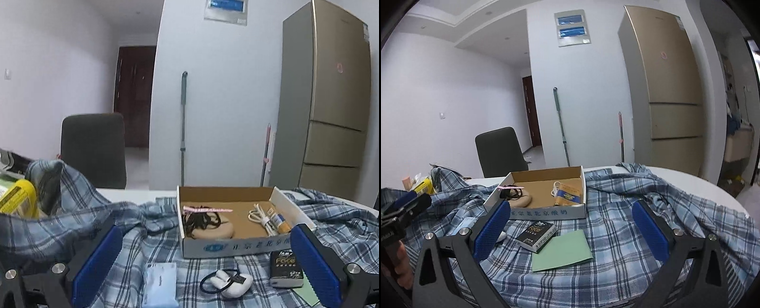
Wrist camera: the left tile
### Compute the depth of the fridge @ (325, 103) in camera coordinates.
92.9 cm.

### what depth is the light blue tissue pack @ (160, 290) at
The camera is 18.4 cm from the light blue tissue pack @ (160, 290).

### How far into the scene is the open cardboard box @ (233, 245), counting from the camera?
27.5 cm or so.

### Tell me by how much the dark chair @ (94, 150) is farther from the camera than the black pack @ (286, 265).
About 75.7 cm further away.

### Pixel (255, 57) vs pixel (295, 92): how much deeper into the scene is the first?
Around 20.2 cm deeper.

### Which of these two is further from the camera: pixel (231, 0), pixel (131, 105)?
I'd go with pixel (131, 105).

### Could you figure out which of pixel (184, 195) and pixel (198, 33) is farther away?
That's pixel (198, 33).

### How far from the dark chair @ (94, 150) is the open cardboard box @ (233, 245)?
The distance is about 92.3 cm.

